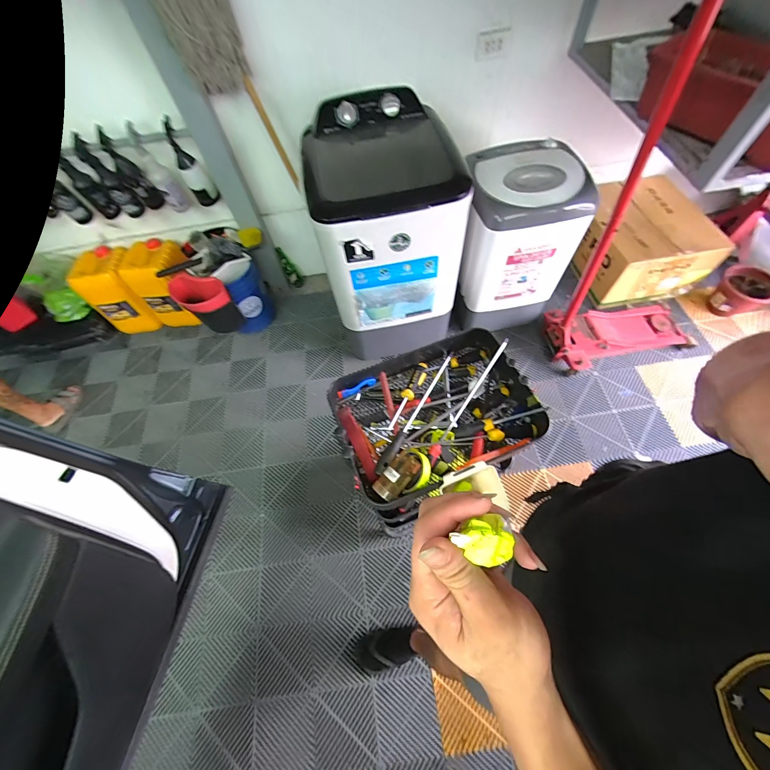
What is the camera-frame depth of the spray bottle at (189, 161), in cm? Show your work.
Opposite edges: (162, 121), (216, 203)
Actual size parallel to the image plane ≈ 40.0 cm
Size in pixels = √((216 - 162)² + (203 - 121)²) = 98 px
Focal length ≈ 330 px
Distance = focal length · actual size / size in pixels = 330 · 40.0 / 98 = 134.7 cm
